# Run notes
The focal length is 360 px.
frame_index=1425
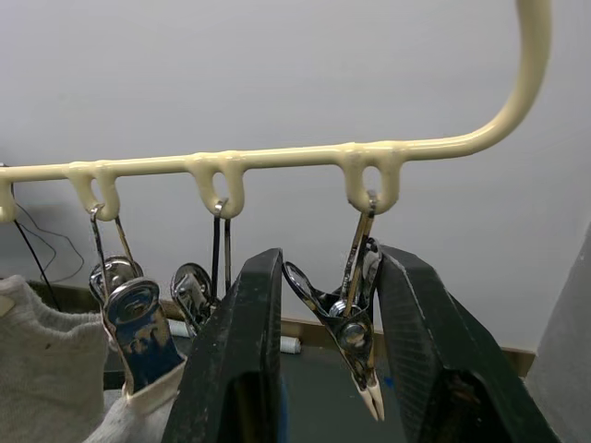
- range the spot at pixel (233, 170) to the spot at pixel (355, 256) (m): 0.05
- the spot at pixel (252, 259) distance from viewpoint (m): 0.09
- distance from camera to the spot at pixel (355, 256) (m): 0.11
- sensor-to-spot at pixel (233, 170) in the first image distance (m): 0.12
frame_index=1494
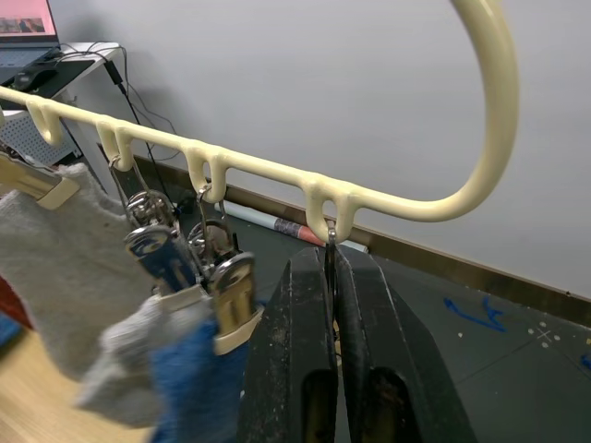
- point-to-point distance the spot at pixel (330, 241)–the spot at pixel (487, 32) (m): 0.06
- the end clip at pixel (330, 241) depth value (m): 0.10
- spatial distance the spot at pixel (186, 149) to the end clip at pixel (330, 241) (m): 0.07
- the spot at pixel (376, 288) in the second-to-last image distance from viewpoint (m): 0.10
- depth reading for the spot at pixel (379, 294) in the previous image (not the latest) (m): 0.10
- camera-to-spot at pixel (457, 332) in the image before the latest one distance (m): 0.07
